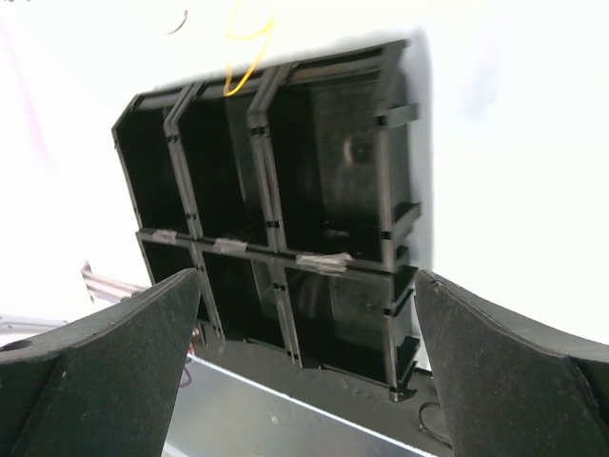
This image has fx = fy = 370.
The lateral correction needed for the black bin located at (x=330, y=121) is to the right.
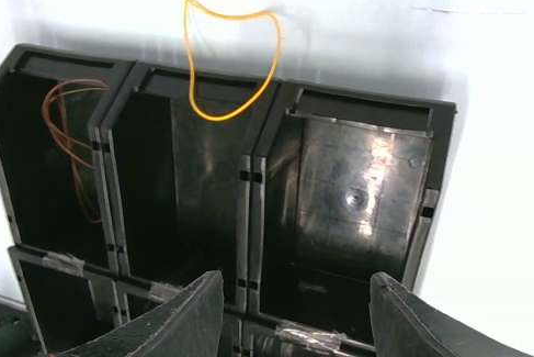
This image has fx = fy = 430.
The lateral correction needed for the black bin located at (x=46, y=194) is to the left.
